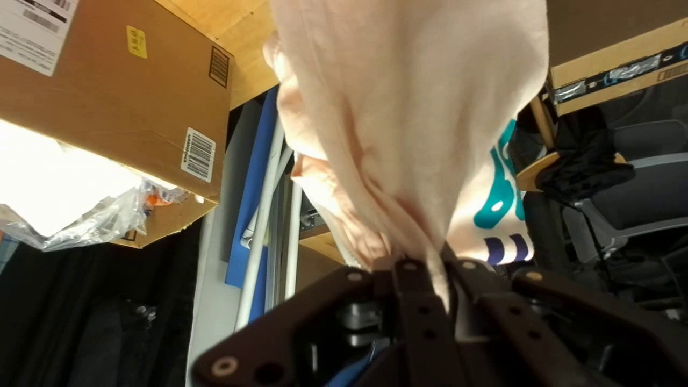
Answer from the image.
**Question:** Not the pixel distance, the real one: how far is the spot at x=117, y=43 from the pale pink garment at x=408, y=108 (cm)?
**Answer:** about 54.2 centimeters

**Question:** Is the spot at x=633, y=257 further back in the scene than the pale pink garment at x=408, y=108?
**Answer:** yes

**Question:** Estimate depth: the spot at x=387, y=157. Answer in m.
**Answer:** about 0.149 meters

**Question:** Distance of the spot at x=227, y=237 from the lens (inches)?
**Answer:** about 59.4 inches

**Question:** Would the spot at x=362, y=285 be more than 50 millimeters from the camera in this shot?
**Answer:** yes

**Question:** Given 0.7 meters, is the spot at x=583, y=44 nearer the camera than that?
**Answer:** no

